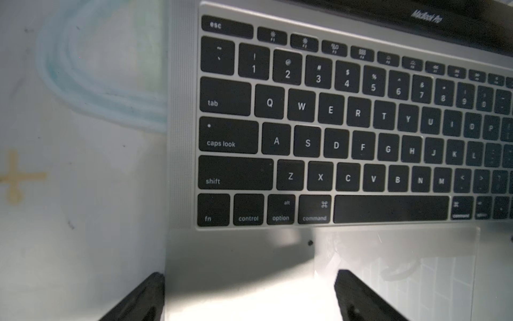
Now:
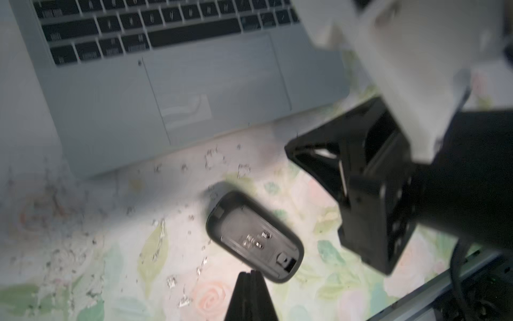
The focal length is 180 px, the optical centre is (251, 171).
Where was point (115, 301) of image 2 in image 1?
out of view
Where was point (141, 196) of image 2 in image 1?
out of view
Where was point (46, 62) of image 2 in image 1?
[188, 226]
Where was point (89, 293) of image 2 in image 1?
out of view
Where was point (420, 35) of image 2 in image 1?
out of view
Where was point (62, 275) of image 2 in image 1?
out of view
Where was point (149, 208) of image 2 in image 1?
out of view
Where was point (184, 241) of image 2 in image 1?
out of view
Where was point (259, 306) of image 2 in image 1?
on the gripper
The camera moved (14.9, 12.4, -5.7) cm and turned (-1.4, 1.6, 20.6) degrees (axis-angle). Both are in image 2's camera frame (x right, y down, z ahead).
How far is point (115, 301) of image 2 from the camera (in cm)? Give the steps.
In image 1: out of view, so can't triangulate
Estimated depth ≈ 16.9 cm
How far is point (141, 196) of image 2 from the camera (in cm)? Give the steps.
In image 1: out of view, so can't triangulate
Estimated depth ≈ 17.4 cm
